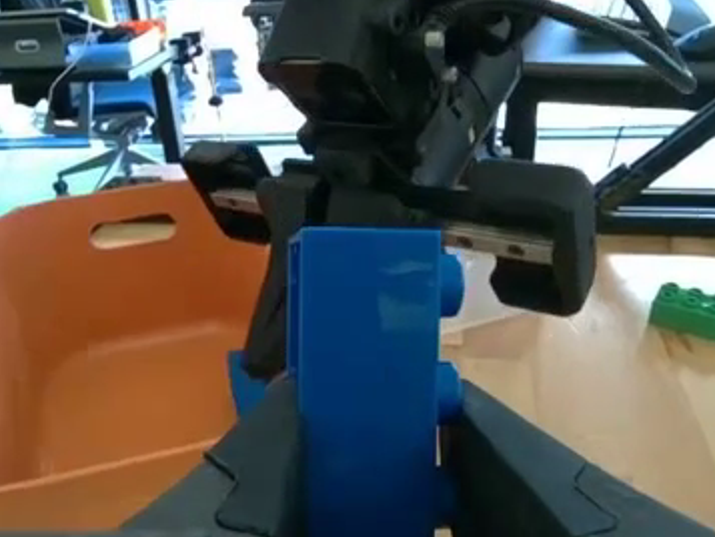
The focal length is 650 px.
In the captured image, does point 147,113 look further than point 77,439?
Yes

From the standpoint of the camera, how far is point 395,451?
3.50 inches

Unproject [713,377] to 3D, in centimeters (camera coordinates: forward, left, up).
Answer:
(44.7, -24.0, -7.4)

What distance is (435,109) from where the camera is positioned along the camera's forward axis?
264 mm

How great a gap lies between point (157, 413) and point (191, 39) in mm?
2143

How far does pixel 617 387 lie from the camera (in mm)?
442

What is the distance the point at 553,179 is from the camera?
0.786 ft

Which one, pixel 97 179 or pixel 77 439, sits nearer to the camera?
pixel 77 439

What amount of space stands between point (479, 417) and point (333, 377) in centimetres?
2.1

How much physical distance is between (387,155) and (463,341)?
0.256 meters

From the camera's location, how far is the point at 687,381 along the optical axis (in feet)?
1.456

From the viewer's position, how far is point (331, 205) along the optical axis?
0.267 metres

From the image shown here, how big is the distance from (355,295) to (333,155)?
18.4 centimetres

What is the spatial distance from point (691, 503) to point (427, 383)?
33.6cm

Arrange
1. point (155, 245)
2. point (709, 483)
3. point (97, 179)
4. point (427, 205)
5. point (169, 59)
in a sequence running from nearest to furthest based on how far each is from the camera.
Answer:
point (427, 205), point (709, 483), point (155, 245), point (169, 59), point (97, 179)

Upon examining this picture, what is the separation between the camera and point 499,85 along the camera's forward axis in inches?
11.69

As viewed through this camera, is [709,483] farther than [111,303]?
No

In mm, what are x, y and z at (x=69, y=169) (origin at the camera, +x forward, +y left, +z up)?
(3134, 1426, 489)

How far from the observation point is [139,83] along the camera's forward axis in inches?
102.47

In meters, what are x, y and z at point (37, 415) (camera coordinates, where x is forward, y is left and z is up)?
(0.411, 0.212, -0.097)

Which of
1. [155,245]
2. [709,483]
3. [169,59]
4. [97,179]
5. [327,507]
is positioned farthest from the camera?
[97,179]

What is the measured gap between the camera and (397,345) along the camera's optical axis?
0.089m

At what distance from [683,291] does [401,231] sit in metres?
0.482
